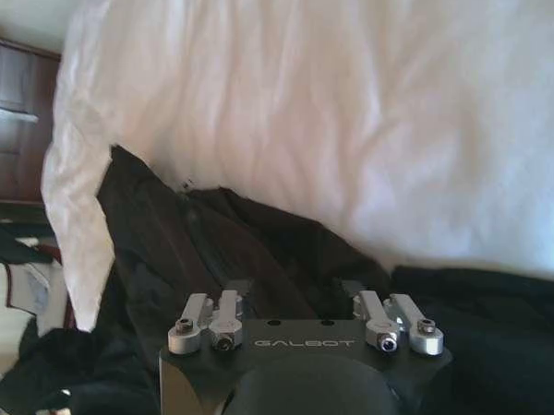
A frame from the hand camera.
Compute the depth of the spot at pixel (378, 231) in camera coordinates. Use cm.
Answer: About 22.8 cm.
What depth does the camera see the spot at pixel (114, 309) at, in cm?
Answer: About 46.7 cm.
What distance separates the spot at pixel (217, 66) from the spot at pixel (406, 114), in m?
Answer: About 0.251 m.
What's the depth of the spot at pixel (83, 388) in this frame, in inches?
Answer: About 15.5 in.
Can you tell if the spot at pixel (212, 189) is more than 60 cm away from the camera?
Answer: No.
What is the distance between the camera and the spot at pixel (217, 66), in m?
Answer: About 0.395 m.
